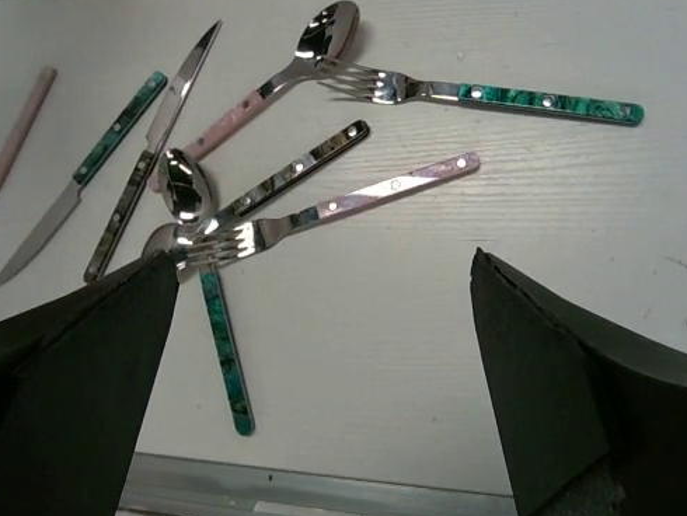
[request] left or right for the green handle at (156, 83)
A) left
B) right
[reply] A
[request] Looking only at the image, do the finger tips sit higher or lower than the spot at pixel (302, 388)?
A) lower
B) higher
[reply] B
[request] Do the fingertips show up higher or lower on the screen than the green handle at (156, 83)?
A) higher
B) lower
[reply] B
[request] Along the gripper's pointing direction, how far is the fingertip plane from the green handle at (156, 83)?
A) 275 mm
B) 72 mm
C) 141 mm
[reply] A
